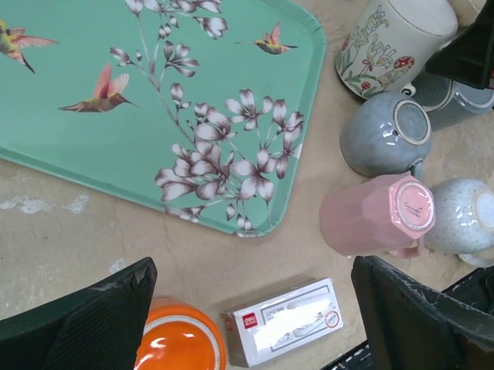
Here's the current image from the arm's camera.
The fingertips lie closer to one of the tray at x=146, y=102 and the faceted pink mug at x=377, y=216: the faceted pink mug.
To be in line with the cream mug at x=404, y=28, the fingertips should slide 140 millimetres to the right.
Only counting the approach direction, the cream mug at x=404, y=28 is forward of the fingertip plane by 311 millimetres.
